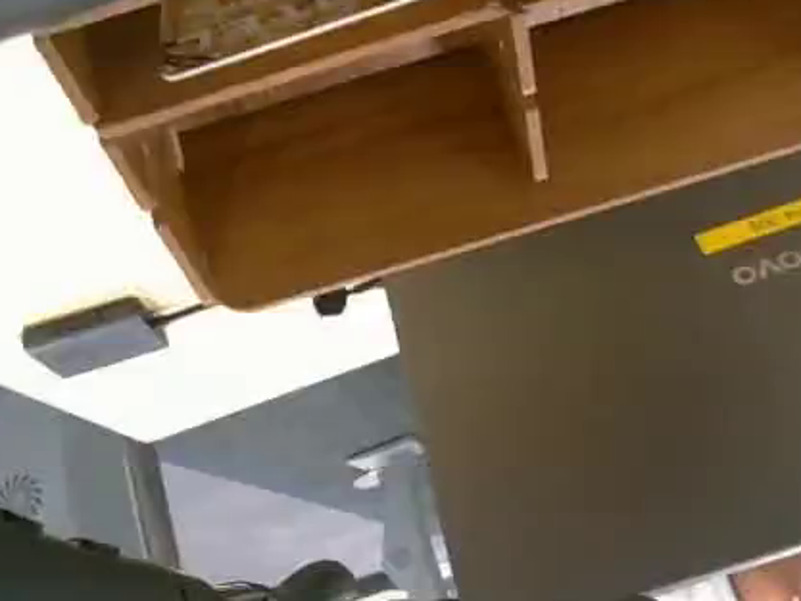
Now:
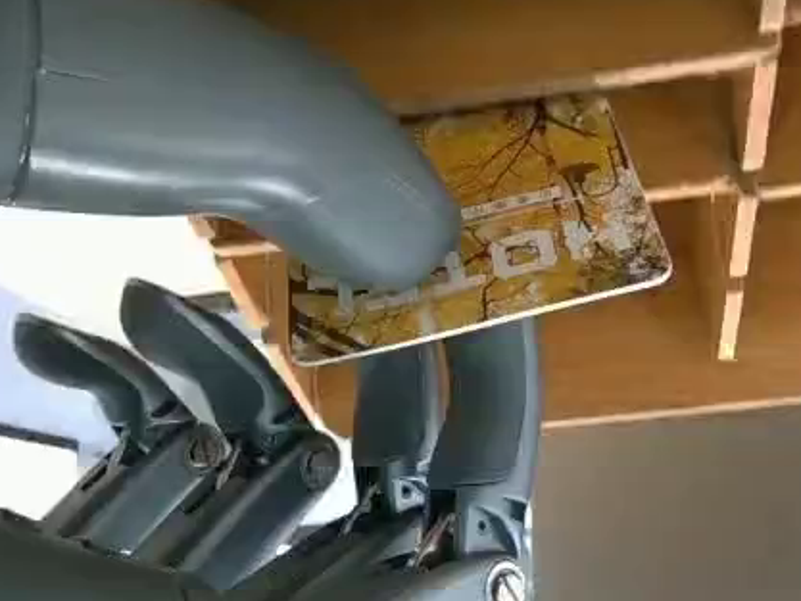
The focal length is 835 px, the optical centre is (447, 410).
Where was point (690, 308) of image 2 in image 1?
[504, 144]
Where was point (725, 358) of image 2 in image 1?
[542, 177]
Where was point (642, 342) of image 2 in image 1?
[470, 188]
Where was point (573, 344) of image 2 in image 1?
[418, 197]
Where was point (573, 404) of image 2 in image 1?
[423, 246]
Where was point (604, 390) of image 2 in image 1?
[446, 230]
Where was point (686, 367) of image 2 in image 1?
[510, 199]
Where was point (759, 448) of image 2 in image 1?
[605, 327]
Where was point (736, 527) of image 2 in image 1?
[600, 394]
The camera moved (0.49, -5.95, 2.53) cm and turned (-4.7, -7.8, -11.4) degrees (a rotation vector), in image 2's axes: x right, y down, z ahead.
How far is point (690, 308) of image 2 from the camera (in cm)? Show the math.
In image 1: (504, 144)
Lens distortion: small
Without the rotation = (504, 144) rotated by (4.7, 7.8, 11.4) degrees = (685, 89)
Shift in y = 89 - 308 = -219 px
Pixels from centre = 89 - 410 = -321 px
Depth = (focal length * move down - pixels from centre * move ahead) / shift = (835 * (-5.95) - (-321) * 2.53) / (-219) = (-4968.25 - (-812.13)) / (-219) = -4156.12 / (-219) = 19.0 cm
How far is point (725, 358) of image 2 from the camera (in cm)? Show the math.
In image 1: (542, 177)
Lens distortion: small
Without the rotation = (542, 177) rotated by (4.7, 7.8, 11.4) degrees = (717, 130)
Shift in y = 130 - 358 = -228 px
Pixels from centre = 130 - 410 = -280 px
Depth = (focal length * move down - pixels from centre * move ahead) / shift = (835 * (-5.95) - (-280) * 2.53) / (-228) = (-4968.25 - (-708.4)) / (-228) = -4259.85 / (-228) = 18.7 cm
